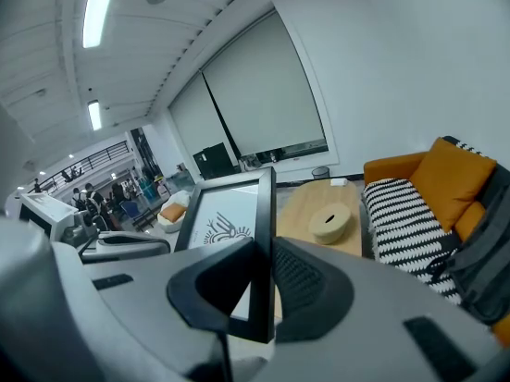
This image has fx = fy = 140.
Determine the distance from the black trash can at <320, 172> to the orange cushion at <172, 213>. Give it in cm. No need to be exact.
254 centimeters
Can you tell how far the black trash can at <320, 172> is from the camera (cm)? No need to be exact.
172 centimeters
